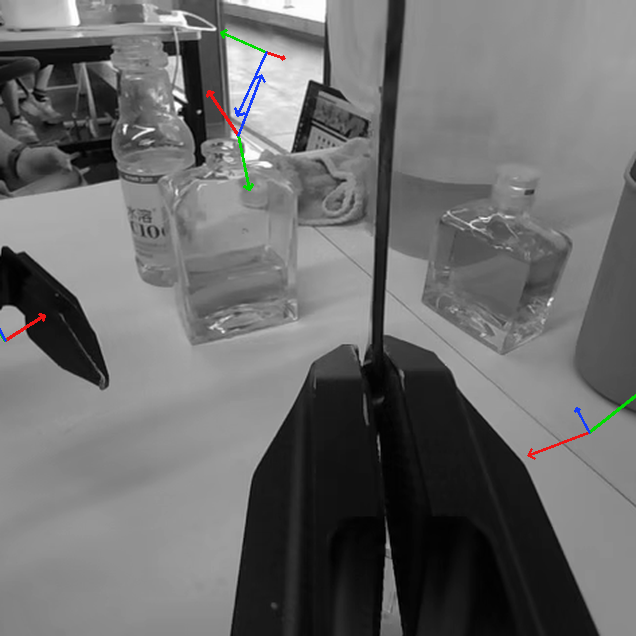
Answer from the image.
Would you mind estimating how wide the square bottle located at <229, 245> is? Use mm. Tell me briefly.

About 89 millimeters.

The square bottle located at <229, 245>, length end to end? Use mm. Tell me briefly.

close to 144 millimeters

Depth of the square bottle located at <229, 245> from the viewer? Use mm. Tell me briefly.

The depth is 383 millimeters.

